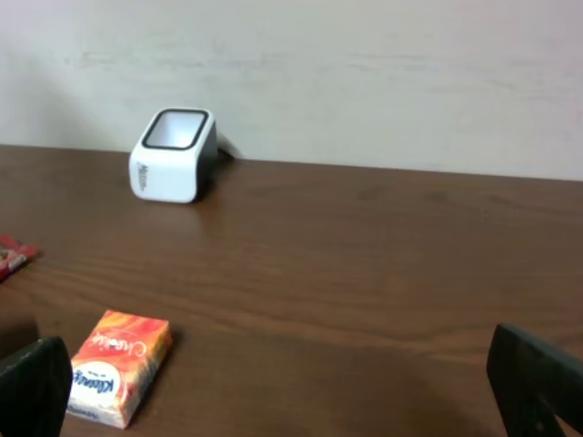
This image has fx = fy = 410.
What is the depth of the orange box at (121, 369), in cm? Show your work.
Physical size: about 5.3 cm
Edges: (80, 347), (149, 384)
Size in pixels = sqrt((149 - 80)^2 + (384 - 347)^2) = 78 px
Depth = focal length * physical size / size in pixels = 410 * 5.3 / 78 = 27.9 cm
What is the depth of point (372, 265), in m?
0.403
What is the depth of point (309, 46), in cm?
54.1
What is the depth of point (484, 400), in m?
0.274
